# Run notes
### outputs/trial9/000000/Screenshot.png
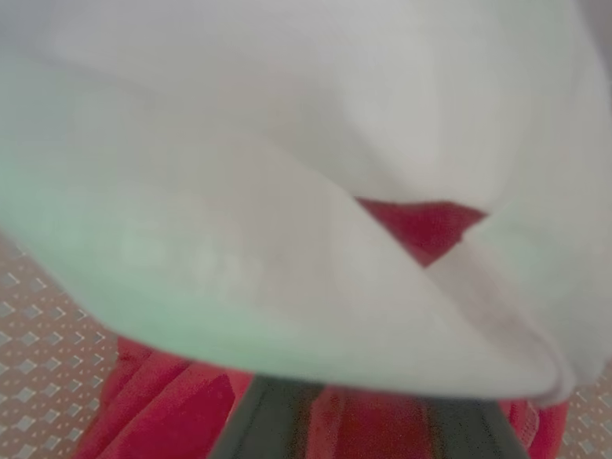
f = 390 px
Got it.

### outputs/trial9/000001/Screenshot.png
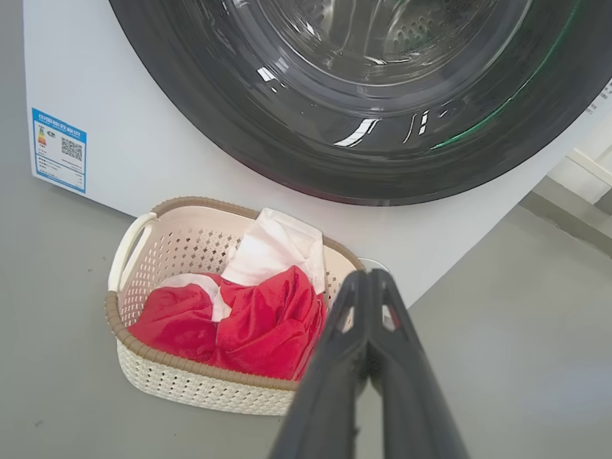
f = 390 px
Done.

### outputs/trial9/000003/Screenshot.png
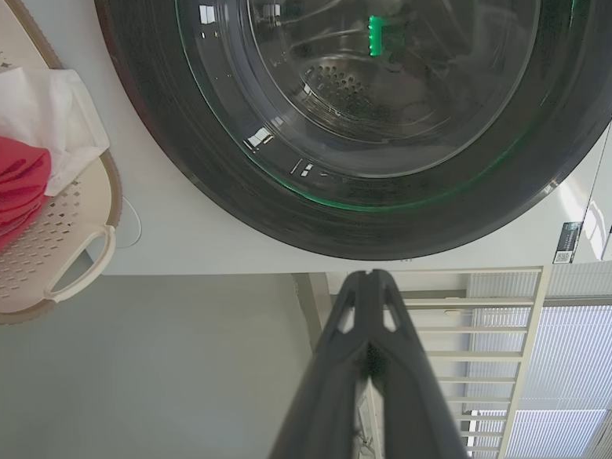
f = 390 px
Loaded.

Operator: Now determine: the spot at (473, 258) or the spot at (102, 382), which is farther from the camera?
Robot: spot at (102, 382)
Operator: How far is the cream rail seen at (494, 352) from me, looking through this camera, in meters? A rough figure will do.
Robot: 1.71
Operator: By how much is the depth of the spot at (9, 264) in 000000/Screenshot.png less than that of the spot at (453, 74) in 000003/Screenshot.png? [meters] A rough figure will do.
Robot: 0.16
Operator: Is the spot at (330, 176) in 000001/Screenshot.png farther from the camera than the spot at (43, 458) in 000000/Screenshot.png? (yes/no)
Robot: Yes
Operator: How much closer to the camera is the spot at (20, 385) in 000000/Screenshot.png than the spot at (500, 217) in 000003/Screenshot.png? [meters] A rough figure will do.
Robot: 0.17
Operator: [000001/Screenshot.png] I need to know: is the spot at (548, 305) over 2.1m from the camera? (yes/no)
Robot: No
